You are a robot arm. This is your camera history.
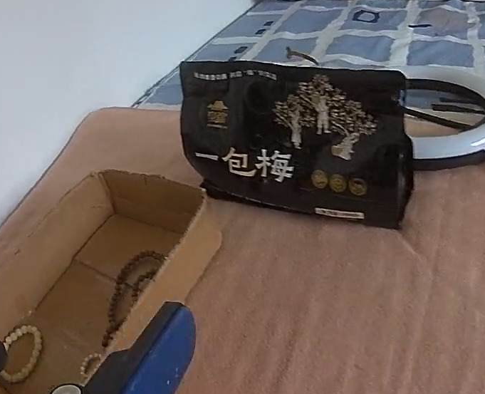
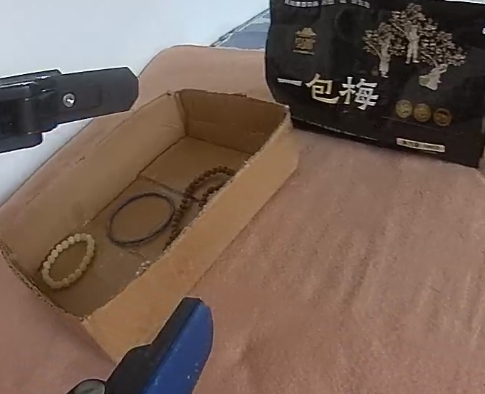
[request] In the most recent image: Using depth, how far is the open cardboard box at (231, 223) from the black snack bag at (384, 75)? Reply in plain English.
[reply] Roughly 0.197 metres.
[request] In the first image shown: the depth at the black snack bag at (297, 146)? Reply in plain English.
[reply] Close to 0.408 metres.
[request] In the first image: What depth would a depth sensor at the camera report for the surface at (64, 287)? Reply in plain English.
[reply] Around 0.436 metres.
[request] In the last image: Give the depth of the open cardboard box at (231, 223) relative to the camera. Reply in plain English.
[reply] Approximately 0.353 metres.
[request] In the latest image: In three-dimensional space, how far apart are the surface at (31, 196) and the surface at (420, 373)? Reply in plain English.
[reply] About 0.473 metres, straight-line.
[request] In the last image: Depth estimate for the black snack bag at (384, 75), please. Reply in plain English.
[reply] 0.384 metres from the camera.
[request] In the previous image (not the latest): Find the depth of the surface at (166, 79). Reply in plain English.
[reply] 0.839 metres, roughly.
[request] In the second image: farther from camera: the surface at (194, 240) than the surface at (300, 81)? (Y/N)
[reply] N
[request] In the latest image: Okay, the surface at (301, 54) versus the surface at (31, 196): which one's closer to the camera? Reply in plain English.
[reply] The surface at (301, 54) sits closer.
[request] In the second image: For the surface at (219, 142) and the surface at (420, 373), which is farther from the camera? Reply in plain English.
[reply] The surface at (219, 142) is further away.
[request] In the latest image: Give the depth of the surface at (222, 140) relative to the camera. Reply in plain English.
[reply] Somewhere near 0.473 metres.
